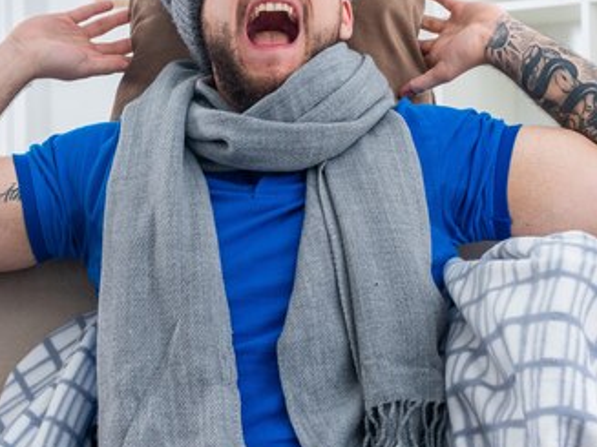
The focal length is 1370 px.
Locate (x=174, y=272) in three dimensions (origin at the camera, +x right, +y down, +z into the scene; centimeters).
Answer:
(-15, 6, 167)

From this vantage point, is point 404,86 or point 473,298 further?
point 404,86

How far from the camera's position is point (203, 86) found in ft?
6.24

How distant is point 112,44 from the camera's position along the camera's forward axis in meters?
2.06

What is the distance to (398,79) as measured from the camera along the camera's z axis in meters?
2.03

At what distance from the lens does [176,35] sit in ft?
6.73

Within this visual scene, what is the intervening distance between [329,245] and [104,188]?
32 centimetres

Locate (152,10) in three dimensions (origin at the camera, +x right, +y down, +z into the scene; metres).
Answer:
(-0.22, -0.32, 2.05)

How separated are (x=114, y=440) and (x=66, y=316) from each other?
30cm

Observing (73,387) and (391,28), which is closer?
(73,387)

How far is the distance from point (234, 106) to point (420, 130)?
287 millimetres

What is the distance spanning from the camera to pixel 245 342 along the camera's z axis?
5.51 ft

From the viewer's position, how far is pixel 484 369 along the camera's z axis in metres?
1.55

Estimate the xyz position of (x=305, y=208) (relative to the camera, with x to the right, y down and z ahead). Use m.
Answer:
(0.01, -0.02, 1.74)

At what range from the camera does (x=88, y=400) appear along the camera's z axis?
1.75 m

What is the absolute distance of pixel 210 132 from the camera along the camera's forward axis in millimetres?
1763

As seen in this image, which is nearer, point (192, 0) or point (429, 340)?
point (429, 340)

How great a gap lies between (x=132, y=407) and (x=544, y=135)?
64 centimetres

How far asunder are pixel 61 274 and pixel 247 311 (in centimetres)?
33

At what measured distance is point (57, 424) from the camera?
1.70 m

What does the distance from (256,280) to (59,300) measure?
322 millimetres
